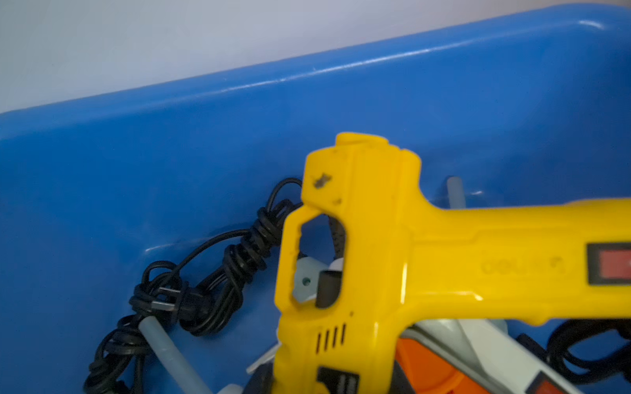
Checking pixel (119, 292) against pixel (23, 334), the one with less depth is pixel (23, 334).
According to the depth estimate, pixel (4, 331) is 0.14 m from the camera.
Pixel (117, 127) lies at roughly 0.15 m from the camera.
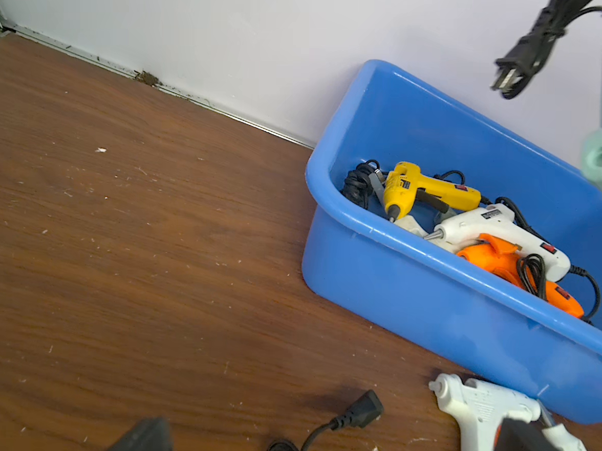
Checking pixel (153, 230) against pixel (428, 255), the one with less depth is pixel (428, 255).
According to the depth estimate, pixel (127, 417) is 0.23 m from the camera.
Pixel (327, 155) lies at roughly 0.25 m from the camera.
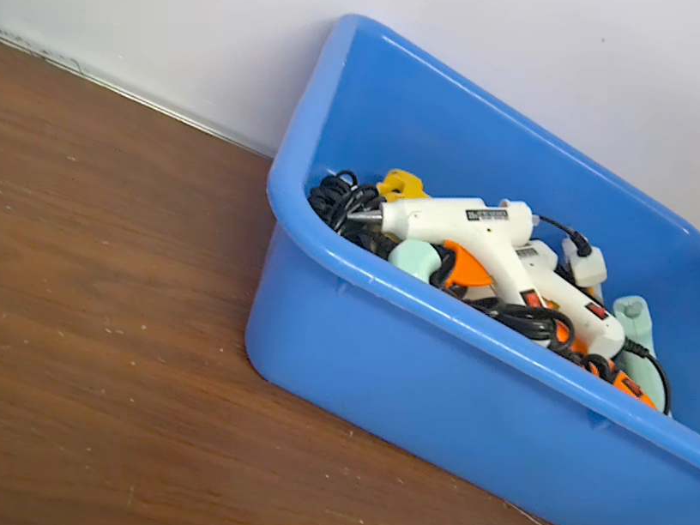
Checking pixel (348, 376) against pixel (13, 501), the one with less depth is pixel (13, 501).
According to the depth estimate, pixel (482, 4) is 0.48 m from the camera.
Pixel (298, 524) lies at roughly 0.30 m from the camera.
